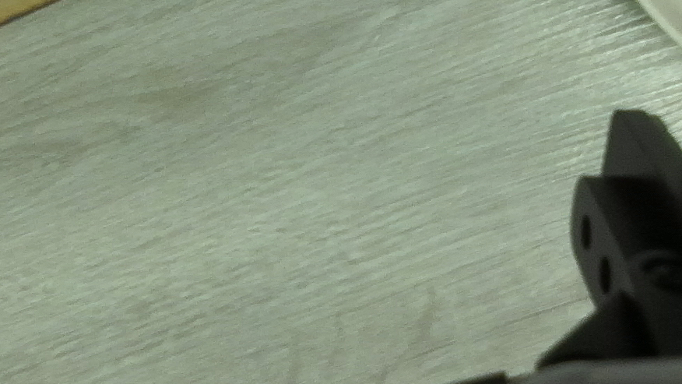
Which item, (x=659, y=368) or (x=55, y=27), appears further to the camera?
(x=55, y=27)

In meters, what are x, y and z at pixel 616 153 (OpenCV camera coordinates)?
(0.050, -0.007, 0.151)

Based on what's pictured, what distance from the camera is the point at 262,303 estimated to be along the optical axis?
0.986 feet

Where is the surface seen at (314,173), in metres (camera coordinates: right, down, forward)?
(-0.009, -0.006, 0.285)

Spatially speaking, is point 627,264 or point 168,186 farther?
point 168,186

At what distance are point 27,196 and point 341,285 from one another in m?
0.11

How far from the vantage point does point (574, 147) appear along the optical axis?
280mm

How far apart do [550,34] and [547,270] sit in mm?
83

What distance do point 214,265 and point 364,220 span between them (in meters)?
0.06

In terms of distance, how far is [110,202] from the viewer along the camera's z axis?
28.9cm

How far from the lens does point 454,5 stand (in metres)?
0.27

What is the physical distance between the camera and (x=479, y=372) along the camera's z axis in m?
0.31

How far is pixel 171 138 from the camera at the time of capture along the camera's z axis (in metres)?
0.28

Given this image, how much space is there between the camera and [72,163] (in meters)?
0.28

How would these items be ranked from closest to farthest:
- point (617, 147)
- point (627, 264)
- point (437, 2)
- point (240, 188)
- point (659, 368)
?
point (659, 368) → point (627, 264) → point (617, 147) → point (437, 2) → point (240, 188)

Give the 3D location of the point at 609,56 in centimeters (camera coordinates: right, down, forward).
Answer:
(8.7, -4.4, 27.0)

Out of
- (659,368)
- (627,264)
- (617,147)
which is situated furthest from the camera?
(617,147)

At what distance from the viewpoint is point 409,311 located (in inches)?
11.82

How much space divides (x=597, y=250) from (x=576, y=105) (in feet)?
0.49

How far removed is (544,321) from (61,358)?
0.17m

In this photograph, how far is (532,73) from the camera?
0.894 feet

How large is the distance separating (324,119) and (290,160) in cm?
1.8

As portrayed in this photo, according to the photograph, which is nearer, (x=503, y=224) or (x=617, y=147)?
(x=617, y=147)
